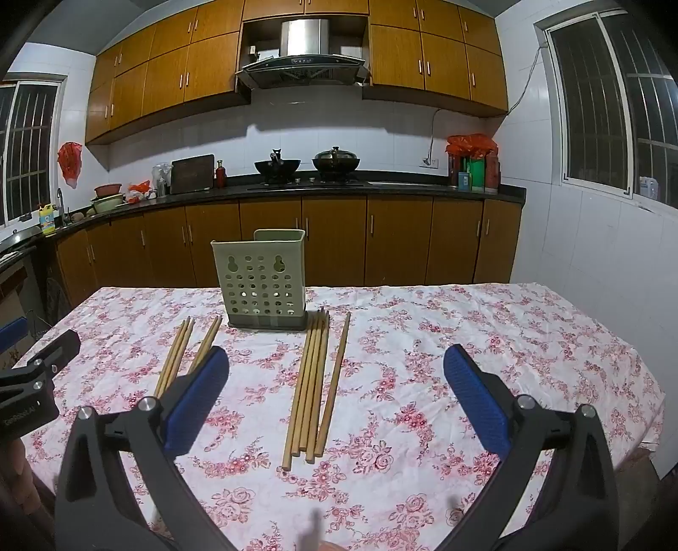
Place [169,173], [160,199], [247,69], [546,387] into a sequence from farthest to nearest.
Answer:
[169,173] → [160,199] → [247,69] → [546,387]

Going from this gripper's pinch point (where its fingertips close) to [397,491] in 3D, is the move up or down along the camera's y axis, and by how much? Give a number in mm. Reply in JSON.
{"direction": "down", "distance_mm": 147}

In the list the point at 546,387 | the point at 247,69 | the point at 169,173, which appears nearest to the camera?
the point at 546,387

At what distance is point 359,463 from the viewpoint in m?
0.191

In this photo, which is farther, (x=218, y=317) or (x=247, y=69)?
(x=247, y=69)

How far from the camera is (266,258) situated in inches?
13.74

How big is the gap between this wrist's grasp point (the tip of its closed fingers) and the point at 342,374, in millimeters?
197

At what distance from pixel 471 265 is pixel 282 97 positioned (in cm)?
191.3

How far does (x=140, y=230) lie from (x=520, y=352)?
2051 mm

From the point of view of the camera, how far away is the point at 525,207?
1466 mm

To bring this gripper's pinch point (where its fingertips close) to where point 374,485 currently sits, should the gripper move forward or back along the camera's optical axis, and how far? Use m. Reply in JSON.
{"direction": "forward", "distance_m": 0.040}

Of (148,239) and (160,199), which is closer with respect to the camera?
(148,239)

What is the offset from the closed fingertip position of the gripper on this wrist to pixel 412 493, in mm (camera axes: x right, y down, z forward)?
(63, 148, 29)

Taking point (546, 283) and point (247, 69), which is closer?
point (247, 69)

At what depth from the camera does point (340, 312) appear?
0.450m

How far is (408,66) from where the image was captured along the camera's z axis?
1.302 m

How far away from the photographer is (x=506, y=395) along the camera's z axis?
0.069 m

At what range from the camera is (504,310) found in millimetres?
446

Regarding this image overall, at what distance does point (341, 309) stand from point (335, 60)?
1615 mm

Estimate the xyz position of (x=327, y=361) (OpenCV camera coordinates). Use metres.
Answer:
(-0.013, 0.111, 0.331)

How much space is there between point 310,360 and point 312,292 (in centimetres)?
20.8

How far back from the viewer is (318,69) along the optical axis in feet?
4.340

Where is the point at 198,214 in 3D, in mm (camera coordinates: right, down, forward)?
(-863, -387, 1432)

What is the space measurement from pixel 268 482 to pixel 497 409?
0.205 m

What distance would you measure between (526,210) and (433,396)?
72.19 inches

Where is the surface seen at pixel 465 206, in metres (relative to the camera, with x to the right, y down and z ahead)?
(0.825, -0.452, 1.497)

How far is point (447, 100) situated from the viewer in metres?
1.499
